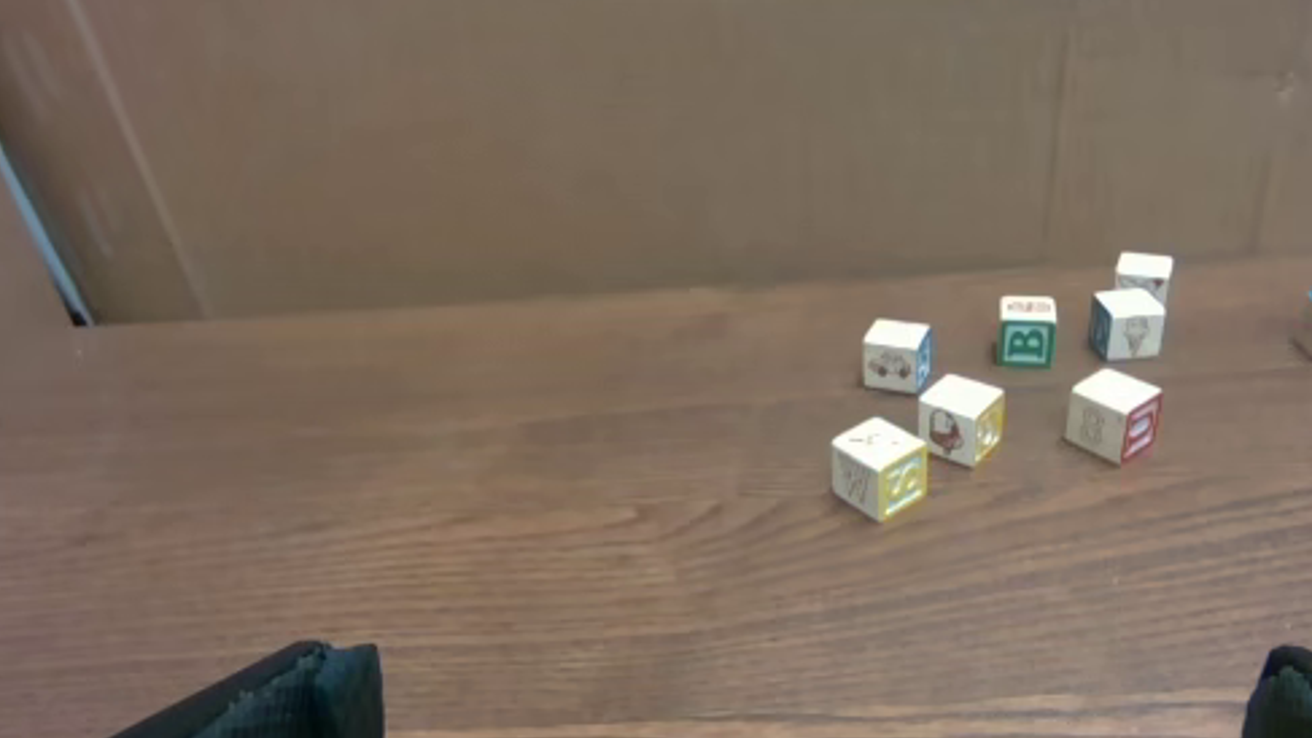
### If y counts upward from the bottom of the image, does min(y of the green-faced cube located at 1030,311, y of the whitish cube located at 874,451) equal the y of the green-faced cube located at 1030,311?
no

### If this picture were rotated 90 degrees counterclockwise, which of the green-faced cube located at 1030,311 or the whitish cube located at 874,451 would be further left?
the green-faced cube

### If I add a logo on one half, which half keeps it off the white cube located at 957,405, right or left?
left

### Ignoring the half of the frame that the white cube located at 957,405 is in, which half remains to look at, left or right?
left

